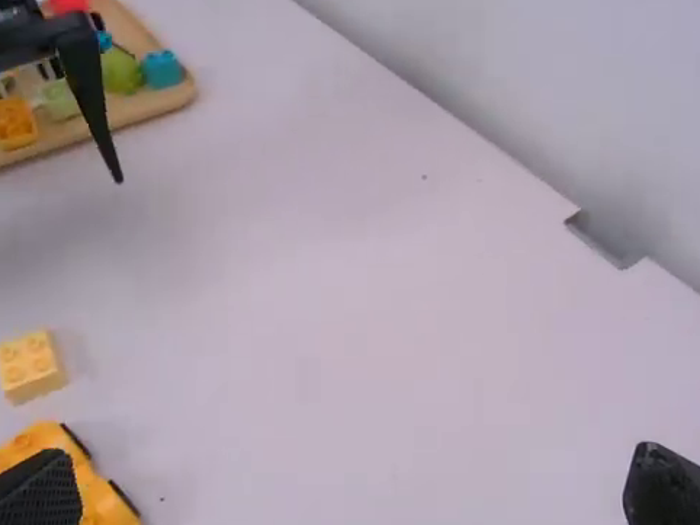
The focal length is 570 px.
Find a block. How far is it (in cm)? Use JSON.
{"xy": [29, 367], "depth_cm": 34.5}
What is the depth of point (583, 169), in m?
0.507
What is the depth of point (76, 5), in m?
0.648
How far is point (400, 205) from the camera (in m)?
0.486
